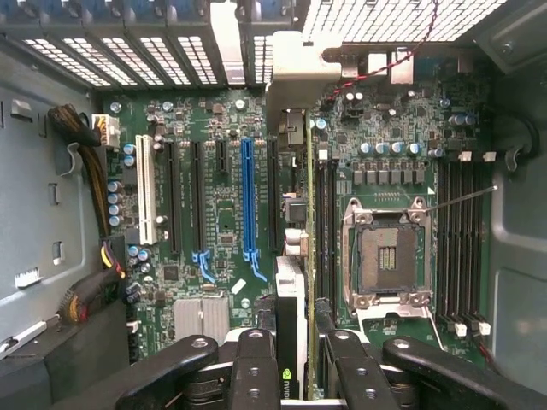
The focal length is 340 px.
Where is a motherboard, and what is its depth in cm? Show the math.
Position in the image: (208, 198)
Endpoints: (109, 208), (488, 213)
Apparent size = √((488 − 109)² + (213 − 208)²) = 379 px
Physical size ≈ 31.8 cm
Depth = focal length × physical size / apparent size = 340 × 31.8 / 379 = 28.5 cm
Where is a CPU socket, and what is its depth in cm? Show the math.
Position in the image: (386, 243)
Endpoints: (385, 210), (387, 312)
Apparent size = √((387 − 385)² + (312 − 210)²) = 102 px
Physical size ≈ 8.6 cm
Depth = focal length × physical size / apparent size = 340 × 8.6 / 102 = 28.7 cm
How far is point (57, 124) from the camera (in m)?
0.204
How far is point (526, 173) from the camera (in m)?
0.254
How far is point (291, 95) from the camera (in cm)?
12.4
